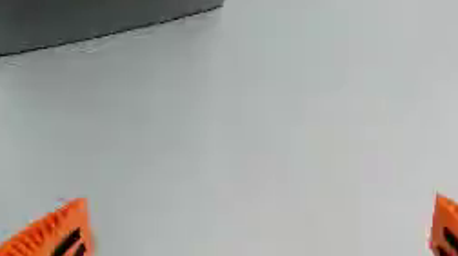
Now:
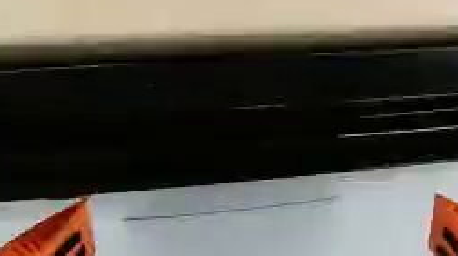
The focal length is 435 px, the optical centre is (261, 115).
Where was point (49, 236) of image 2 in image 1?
on the gripper
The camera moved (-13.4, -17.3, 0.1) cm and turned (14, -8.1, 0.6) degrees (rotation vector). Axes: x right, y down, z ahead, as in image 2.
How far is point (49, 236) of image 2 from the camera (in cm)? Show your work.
Same point in image 1: it moves with the camera, so can't triangulate
Depth: about 15.1 cm
